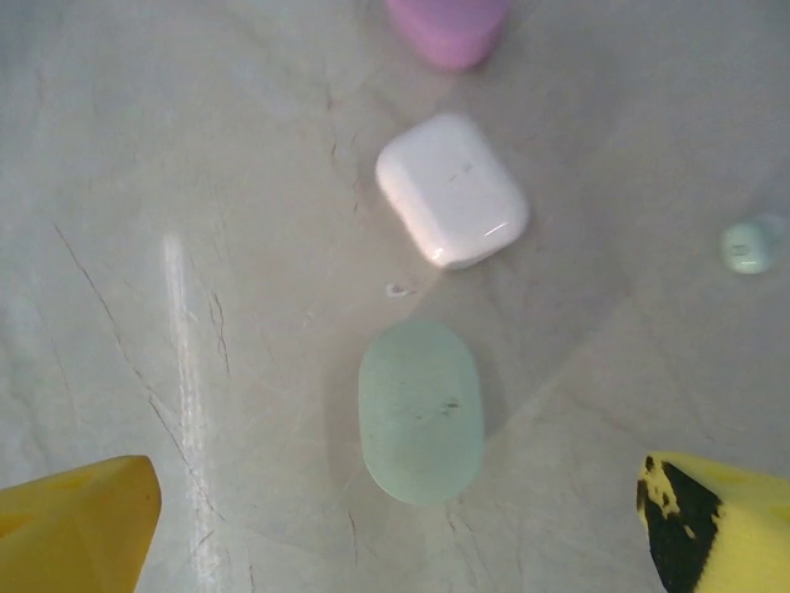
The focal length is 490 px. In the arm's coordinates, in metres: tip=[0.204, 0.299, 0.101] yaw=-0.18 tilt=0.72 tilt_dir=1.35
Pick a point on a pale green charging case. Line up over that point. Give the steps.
Pale green charging case: pixel (420, 410)
Spot straight below the gripper: (388, 460)
Error right in the picture ≈ 0.010 m
Error up in the picture ≈ 0.015 m
Picture right, in the arm's axes = (cos(yaw), sin(yaw)) = (cos(-0.18), sin(-0.18)) = (0.984, -0.179)
Picture up, in the arm's axes = (-sin(yaw), cos(yaw)) = (0.179, 0.984)
Move = error right × picture right + error up × picture up = 0.010 × (0.984, -0.179) + 0.015 × (0.179, 0.984) = (0.013, 0.013) m
New position = tip + move = (0.204, 0.299) + (0.013, 0.013) = (0.217, 0.312) m
Length of the move = √(0.013² + 0.013²) = 0.018 m
Already lined up (within 0.02 m)? 0.018 < 0.02, so yes
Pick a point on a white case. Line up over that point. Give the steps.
White case: pixel (452, 188)
Spot straight below the gripper: (388, 460)
Error right in the picture ≈ 0.024 m
Error up in the picture ≈ 0.094 m
Picture right, in the arm's axes = (cos(yaw), sin(yaw)) = (cos(-0.18), sin(-0.18)) = (0.984, -0.179)
Picture up, in the arm's axes = (-sin(yaw), cos(yaw)) = (0.179, 0.984)
Move = error right × picture right + error up × picture up = 0.024 × (0.984, -0.179) + 0.094 × (0.179, 0.984) = (0.040, 0.088) m
New position = tip + move = (0.204, 0.299) + (0.040, 0.088) = (0.244, 0.387) m
Length of the move = √(0.040² + 0.088²) = 0.097 m
Already lined up (within 0.02 m)? 0.097 ≥ 0.02, so no
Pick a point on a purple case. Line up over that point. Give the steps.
Purple case: pixel (447, 27)
Spot straight below the gripper: (388, 460)
Error right in the picture ≈ 0.024 m
Error up in the picture ≈ 0.163 m
Picture right, in the arm's axes = (cos(yaw), sin(yaw)) = (cos(-0.18), sin(-0.18)) = (0.984, -0.179)
Picture up, in the arm's axes = (-sin(yaw), cos(yaw)) = (0.179, 0.984)
Move = error right × picture right + error up × picture up = 0.024 × (0.984, -0.179) + 0.163 × (0.179, 0.984) = (0.053, 0.156) m
New position = tip + move = (0.204, 0.299) + (0.053, 0.156) = (0.257, 0.455) m
Length of the move = √(0.053² + 0.156²) = 0.165 m
Already lined up (within 0.02 m)? 0.165 ≥ 0.02, so no
